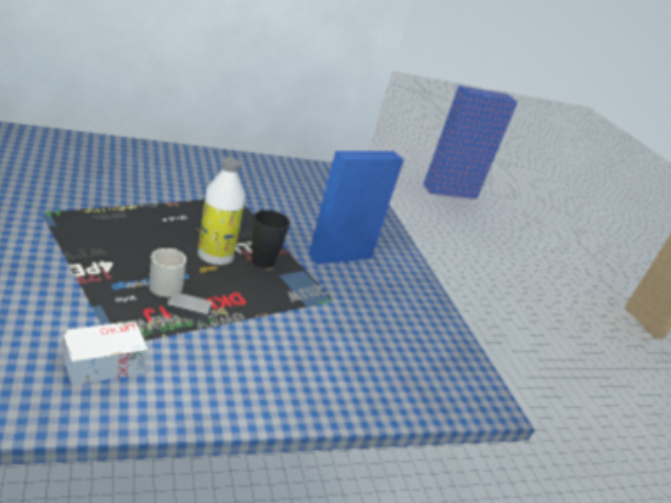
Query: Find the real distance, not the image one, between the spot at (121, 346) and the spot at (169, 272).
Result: approximately 7.3 inches
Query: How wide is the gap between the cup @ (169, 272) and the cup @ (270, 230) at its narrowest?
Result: approximately 5.7 inches
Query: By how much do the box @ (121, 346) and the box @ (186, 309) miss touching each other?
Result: approximately 3.5 inches
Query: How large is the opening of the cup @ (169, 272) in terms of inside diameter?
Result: approximately 2.0 inches
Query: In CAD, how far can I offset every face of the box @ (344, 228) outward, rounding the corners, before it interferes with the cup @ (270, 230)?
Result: approximately 2.7 inches
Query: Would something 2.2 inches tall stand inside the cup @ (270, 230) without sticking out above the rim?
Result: yes
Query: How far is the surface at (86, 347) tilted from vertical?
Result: approximately 89°
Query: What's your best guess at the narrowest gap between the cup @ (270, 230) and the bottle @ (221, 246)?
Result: approximately 0.8 inches
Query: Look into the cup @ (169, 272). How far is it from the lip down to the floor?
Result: approximately 2.0 inches
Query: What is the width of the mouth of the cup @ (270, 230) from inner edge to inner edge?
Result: approximately 2.5 inches
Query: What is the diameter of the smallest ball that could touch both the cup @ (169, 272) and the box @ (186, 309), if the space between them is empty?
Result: approximately 0.6 inches
